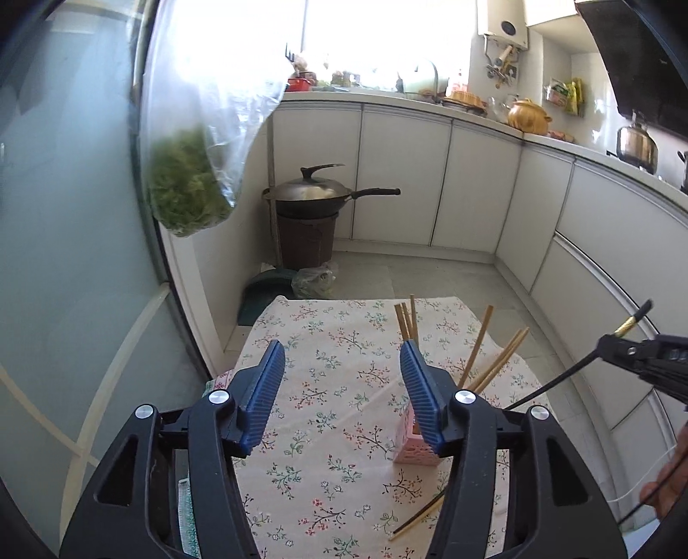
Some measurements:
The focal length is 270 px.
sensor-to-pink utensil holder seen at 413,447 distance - 27 centimetres
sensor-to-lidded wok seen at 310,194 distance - 88 centimetres
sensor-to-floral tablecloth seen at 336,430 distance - 35 centimetres
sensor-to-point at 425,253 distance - 135 centimetres
